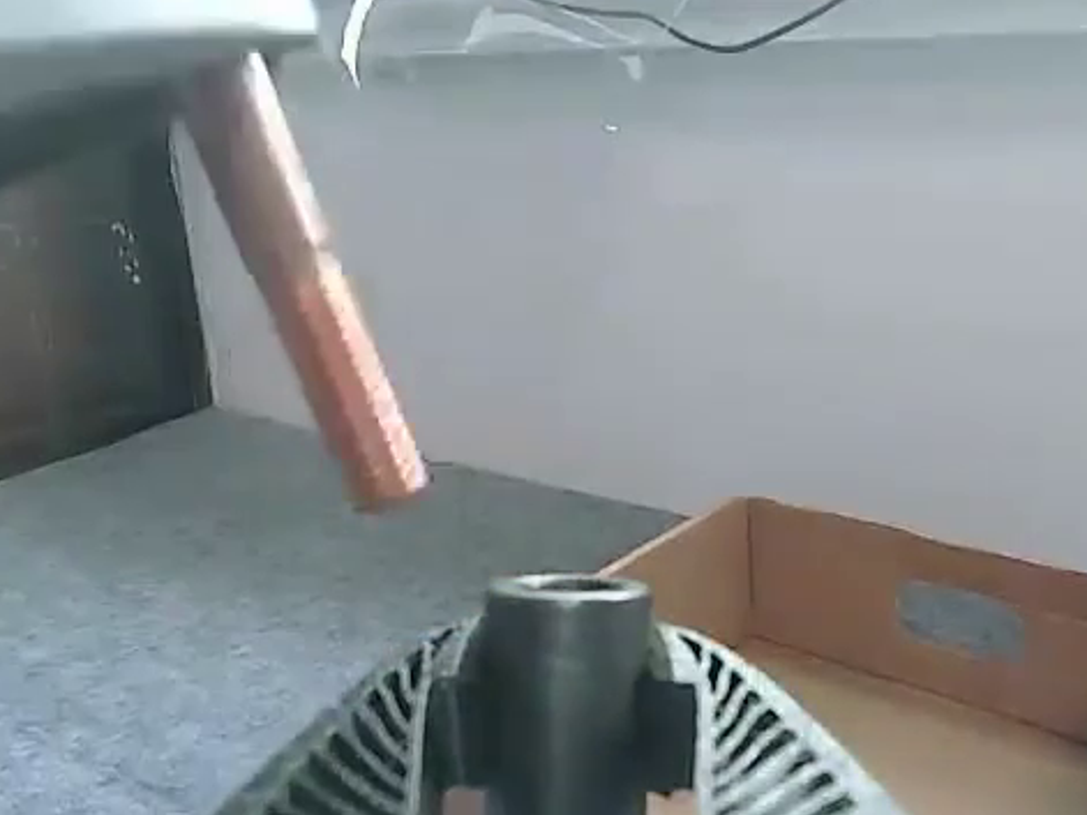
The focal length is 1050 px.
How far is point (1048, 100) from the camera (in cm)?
43.3
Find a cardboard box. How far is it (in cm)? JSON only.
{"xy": [859, 578], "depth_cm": 42.6}
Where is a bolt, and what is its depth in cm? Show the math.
Pixel: (303, 287)
Edges: (216, 69), (389, 502)
Apparent size = √((389 - 216)² + (502 - 69)²) = 466 px
Actual size ≈ 5.1 cm
Depth = focal length × actual size / apparent size = 1050 × 5.1 / 466 = 11.5 cm
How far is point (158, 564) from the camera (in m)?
0.573
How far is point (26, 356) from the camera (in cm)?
73.8
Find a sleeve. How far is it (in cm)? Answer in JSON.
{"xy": [555, 749], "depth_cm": 11.0}
